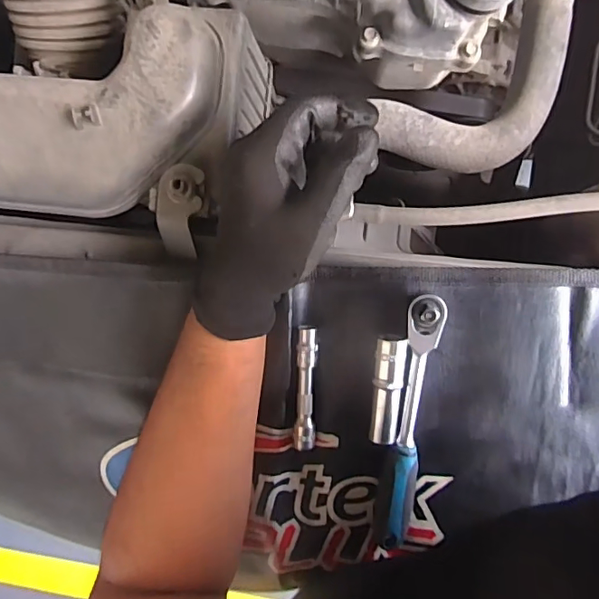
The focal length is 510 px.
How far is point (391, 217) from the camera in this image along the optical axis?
0.374 m

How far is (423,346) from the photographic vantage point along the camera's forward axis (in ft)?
1.180

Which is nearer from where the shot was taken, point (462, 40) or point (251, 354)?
point (251, 354)

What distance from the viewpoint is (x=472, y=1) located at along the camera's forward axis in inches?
14.54

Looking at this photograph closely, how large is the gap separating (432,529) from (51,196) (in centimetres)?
37.4

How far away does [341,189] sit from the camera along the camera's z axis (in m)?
0.281

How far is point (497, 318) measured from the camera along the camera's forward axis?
35.6cm

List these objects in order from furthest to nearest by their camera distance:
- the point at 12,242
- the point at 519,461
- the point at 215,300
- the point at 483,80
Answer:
the point at 483,80, the point at 12,242, the point at 519,461, the point at 215,300

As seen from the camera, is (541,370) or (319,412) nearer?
(541,370)

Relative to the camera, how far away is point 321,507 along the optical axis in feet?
1.315

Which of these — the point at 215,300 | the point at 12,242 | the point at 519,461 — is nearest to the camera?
the point at 215,300

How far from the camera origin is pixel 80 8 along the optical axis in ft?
1.205

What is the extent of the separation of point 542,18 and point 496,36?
109 mm

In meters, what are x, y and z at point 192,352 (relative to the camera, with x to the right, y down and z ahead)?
(-0.070, 0.034, 0.333)

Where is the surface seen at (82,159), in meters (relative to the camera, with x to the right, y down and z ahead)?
(-0.146, -0.094, 0.345)

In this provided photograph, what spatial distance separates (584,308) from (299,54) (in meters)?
0.384

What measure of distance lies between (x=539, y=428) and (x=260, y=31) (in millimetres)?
414

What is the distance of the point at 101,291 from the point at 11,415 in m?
0.144

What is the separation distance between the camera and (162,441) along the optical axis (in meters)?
0.340

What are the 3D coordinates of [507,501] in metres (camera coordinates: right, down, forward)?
(0.156, 0.152, 0.384)

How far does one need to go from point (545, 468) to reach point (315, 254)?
0.779ft

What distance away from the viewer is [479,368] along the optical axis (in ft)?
1.187

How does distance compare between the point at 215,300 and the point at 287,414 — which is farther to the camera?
the point at 287,414
